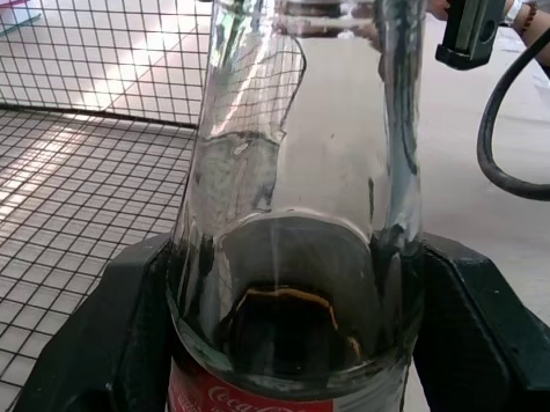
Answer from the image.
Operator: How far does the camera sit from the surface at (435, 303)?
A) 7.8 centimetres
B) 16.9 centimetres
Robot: A
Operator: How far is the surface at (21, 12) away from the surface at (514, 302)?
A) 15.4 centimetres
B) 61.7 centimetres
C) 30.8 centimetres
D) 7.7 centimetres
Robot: B
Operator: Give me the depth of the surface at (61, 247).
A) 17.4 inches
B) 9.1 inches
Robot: B
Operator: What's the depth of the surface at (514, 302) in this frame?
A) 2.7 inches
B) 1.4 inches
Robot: A
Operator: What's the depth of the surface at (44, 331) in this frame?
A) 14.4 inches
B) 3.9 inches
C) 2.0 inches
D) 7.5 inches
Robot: D
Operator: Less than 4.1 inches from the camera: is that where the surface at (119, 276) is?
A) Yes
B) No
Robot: A
